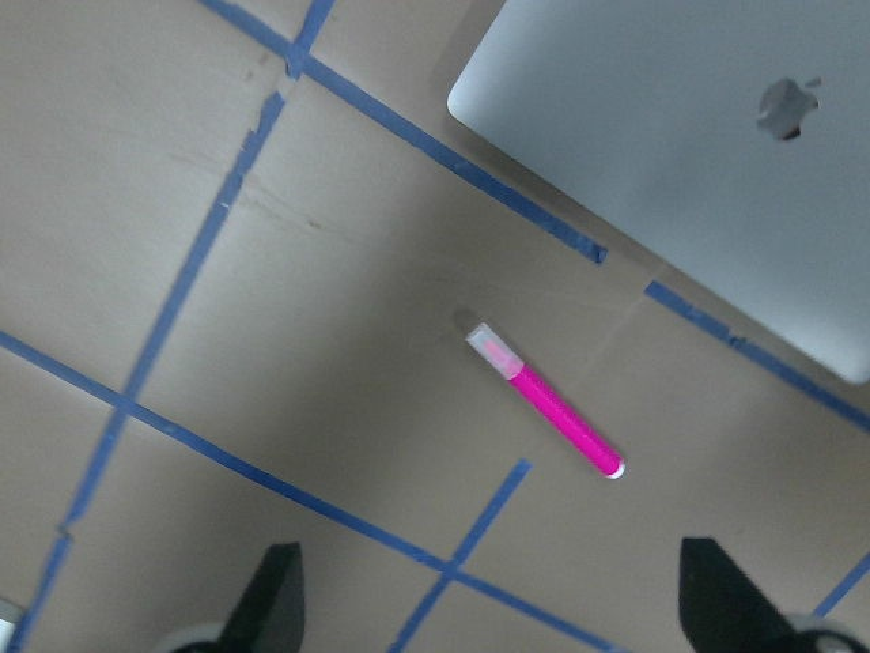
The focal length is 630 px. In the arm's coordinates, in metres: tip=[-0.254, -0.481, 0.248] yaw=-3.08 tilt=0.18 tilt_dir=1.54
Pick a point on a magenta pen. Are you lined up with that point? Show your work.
Magenta pen: at (481, 339)
Going straight down, the gripper lands at: (463, 308)
Error right in the picture ≈ 0.011 m
Error up in the picture ≈ -0.018 m
Picture right, in the arm's axes = (cos(yaw), sin(yaw)) = (cos(-3.08), sin(-3.08)) = (-0.998, -0.062)
Picture up, in the arm's axes = (-sin(yaw), cos(yaw)) = (0.062, -0.998)
Move = error right × picture right + error up × picture up = 0.011 × (-0.998, -0.062) + (-0.018) × (0.062, -0.998) = (-0.012, 0.017) m
Target = tip + move = (-0.254, -0.481) + (-0.012, 0.017) = (-0.266, -0.464) m
Distance to move = √((-0.012)² + 0.017²) = 0.021 m
Lined up (within 0.02 m)? 0.021 ≥ 0.02, so no
